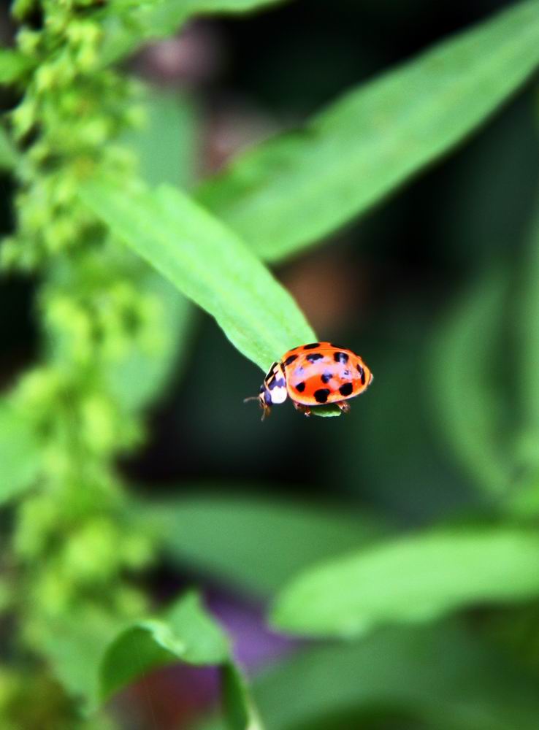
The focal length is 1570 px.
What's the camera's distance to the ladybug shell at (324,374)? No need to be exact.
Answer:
Approx. 0.10 meters.
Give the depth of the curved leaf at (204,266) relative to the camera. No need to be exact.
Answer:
Approx. 0.10 meters.
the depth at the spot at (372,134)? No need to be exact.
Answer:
Approx. 0.11 meters.
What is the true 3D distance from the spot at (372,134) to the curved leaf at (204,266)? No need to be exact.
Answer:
Approx. 0.02 meters.
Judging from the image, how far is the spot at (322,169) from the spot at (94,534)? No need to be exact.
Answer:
Approx. 0.03 meters.
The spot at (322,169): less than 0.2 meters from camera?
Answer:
Yes.
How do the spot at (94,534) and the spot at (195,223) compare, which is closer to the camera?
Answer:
The spot at (195,223).
